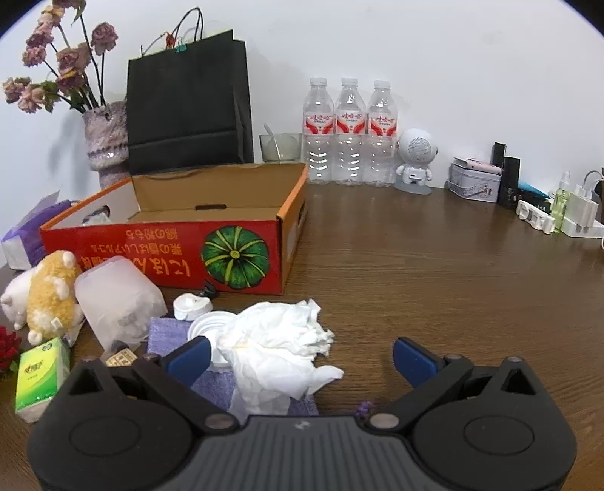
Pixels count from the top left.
<question>Estimate the camera's range to pixel column 321, row 109. I need it in centimeters. Roughly is fine. Digits only.</question>
<answer>47</answer>
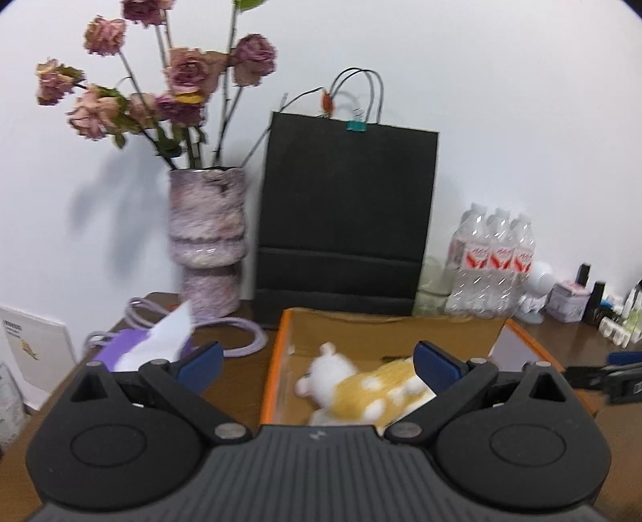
<question>Estimate the camera's range to pixel column 254, row 90. I need it in centimeters. Roughly is fine. Digits only.</question>
<answer>46</answer>
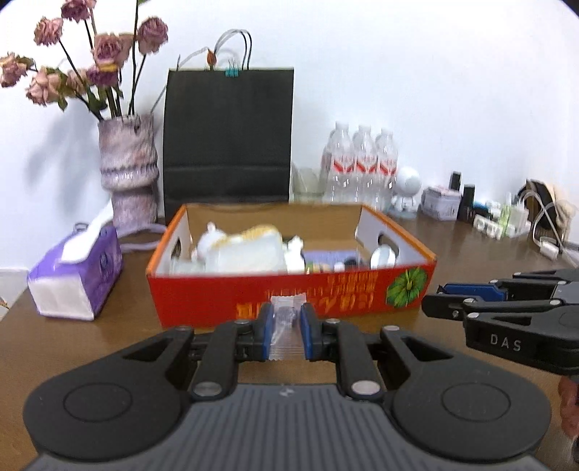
<question>Estimate the camera's range to pixel column 229, row 295. I need it in centimeters. Roughly is fine. Digits only.</question>
<answer>26</answer>
